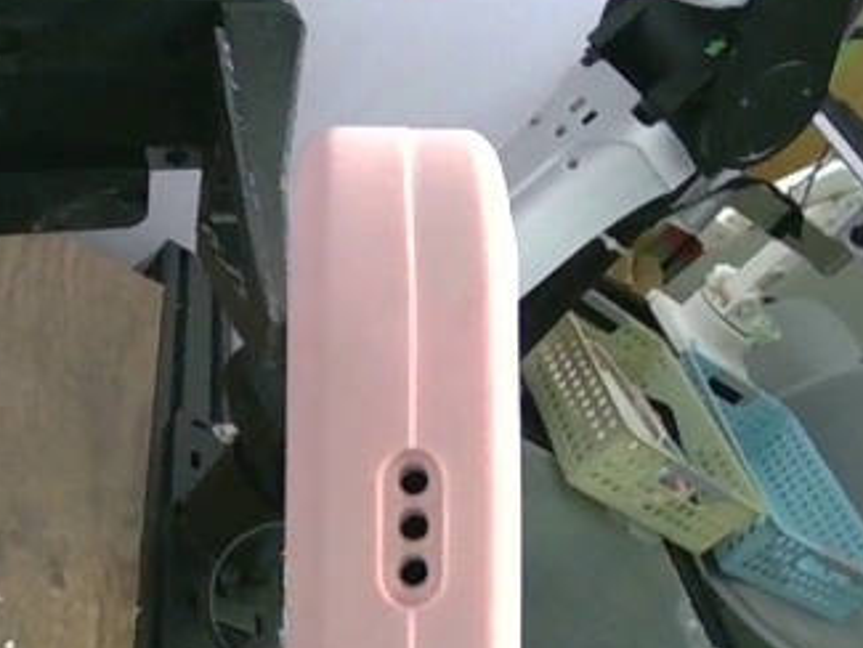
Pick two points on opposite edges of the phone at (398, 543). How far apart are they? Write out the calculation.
Actual size ~ 1.4 cm
Opposite edges: (286, 542), (520, 546)
Size in pixels = sqrt((520 - 286)**2 + (546 - 542)**2) = 234 px
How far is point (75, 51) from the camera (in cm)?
23.7
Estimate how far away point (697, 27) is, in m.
0.446
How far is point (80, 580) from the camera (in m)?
0.525
